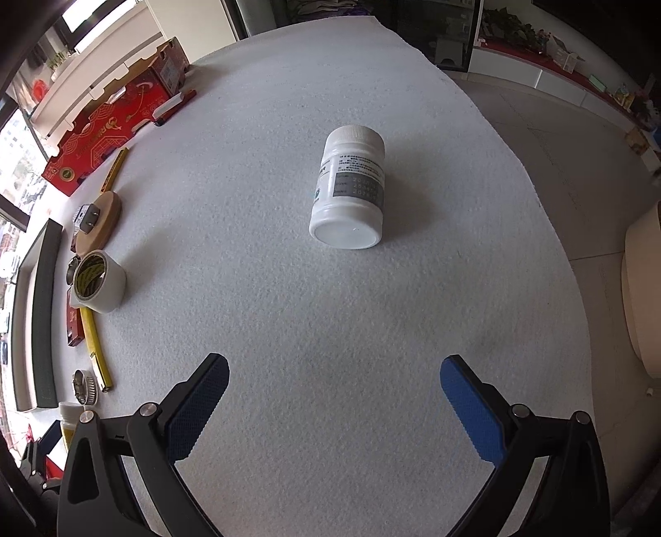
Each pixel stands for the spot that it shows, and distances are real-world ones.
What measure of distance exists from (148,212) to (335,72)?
25.4 cm

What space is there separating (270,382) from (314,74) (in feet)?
1.040

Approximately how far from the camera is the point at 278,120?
201 millimetres

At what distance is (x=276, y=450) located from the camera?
4.81 inches

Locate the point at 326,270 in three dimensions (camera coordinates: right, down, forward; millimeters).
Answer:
(-4, -7, 151)

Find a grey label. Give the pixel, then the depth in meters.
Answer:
(351, 190), 0.121 meters

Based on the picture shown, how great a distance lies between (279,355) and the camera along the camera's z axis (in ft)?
0.457

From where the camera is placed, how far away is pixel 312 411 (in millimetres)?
128

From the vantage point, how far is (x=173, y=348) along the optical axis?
0.482 feet

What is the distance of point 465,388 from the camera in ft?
0.272

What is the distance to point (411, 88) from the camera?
202 millimetres

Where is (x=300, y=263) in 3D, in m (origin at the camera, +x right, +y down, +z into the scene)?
(-0.020, -0.012, 0.154)

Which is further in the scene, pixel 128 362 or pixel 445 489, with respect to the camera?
pixel 128 362

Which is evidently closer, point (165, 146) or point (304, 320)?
point (304, 320)

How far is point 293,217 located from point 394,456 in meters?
0.161

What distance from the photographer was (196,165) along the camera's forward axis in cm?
19.8

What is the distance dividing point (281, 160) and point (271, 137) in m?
0.035

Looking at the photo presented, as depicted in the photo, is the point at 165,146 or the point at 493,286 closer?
the point at 493,286
